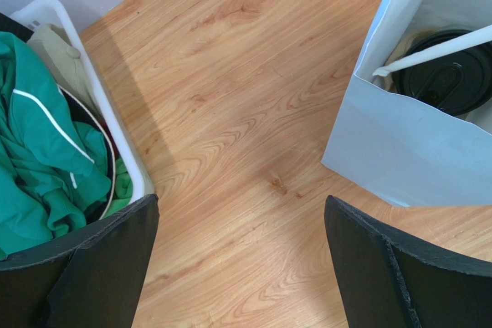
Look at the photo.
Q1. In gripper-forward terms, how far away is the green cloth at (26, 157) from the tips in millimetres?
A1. 135 mm

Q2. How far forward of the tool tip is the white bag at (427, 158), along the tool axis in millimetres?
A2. 40 mm

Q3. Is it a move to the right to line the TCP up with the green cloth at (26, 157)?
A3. no

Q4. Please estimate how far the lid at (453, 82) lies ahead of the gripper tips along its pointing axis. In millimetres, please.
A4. 167 mm

